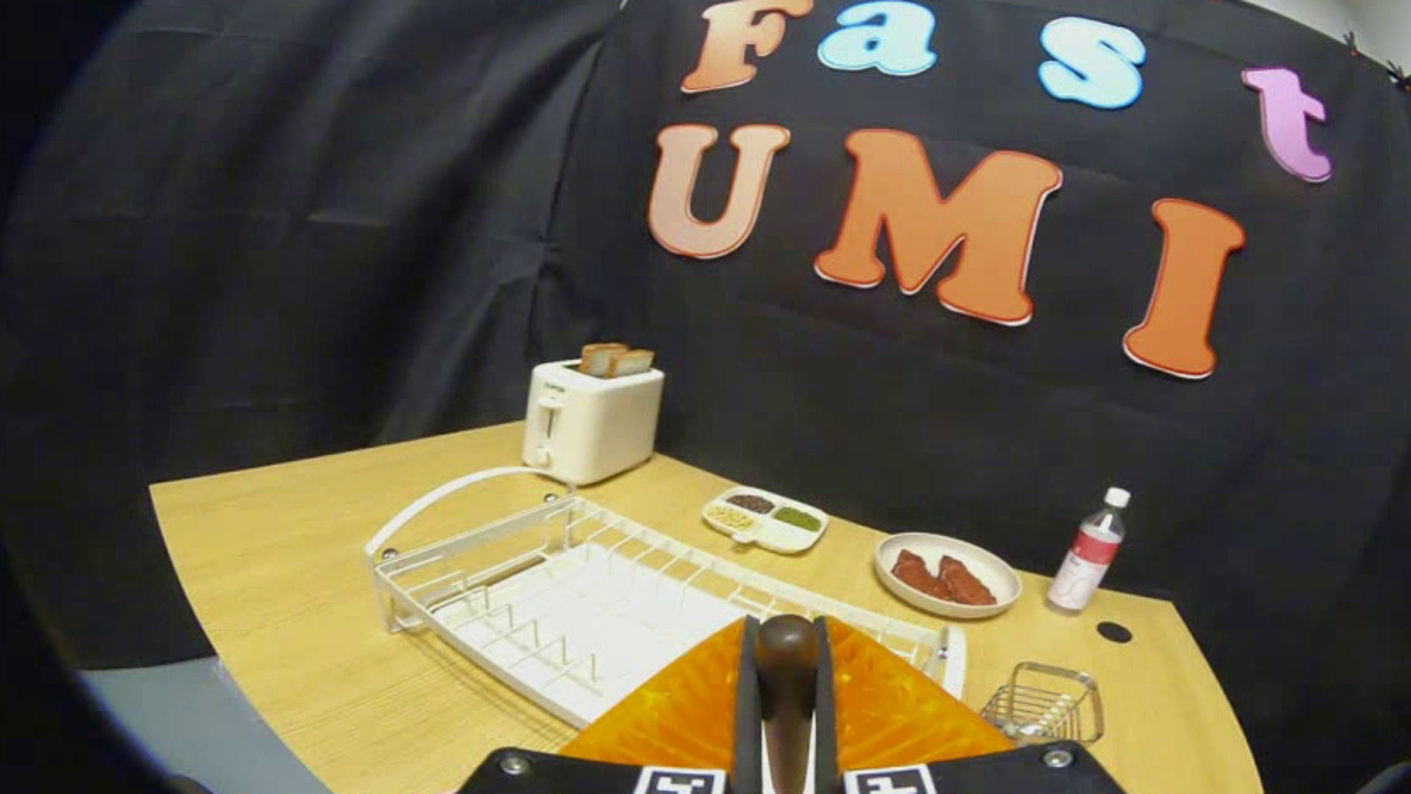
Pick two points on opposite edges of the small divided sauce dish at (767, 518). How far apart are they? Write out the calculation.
Physical size ≈ 14.4 cm
Opposite edges: (708, 504), (820, 537)
Apparent size = sqrt((820 - 708)^2 + (537 - 504)^2) = 117 px
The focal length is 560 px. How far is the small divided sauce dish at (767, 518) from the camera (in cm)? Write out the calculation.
Distance from the camera = focal length * physical size / apparent size = 560 * 14.4 / 117 = 68.9 cm
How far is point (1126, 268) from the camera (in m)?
0.655
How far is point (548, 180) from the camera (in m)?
0.999
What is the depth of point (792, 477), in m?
0.877
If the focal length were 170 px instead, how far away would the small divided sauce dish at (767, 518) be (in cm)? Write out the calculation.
Distance from the camera = focal length * physical size / apparent size = 170 * 14.4 / 117 = 20.9 cm
